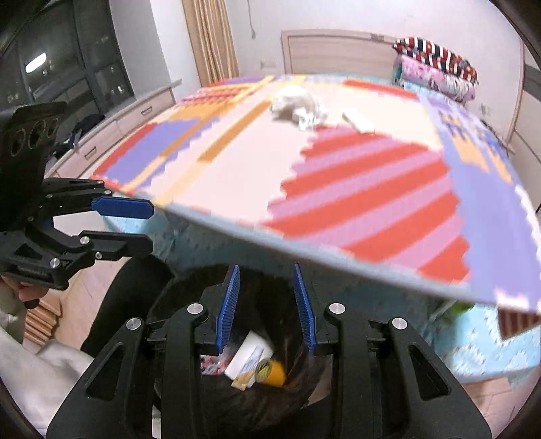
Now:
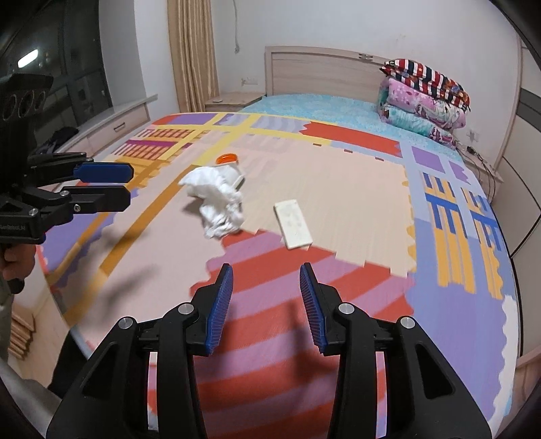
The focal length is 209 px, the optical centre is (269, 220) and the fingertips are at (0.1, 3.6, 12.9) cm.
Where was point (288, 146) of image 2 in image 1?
[337, 91]
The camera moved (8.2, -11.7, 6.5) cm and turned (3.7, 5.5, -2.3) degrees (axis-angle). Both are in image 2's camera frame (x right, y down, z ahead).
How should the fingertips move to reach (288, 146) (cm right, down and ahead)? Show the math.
Same point in image 1: (337, 91)
Lens distortion: too large to triangulate
Depth by eye ≈ 30.9 cm
Right of the camera ≈ 2.9 cm
Down from the camera ≈ -11.6 cm
From the fingertips = (right, down, depth) - fingertips = (2.9, -11.6, 30.9) - (0.1, 3.6, 12.9) = (2.8, -15.2, 18.0) cm
Would the fingertips close on that exact spot? no
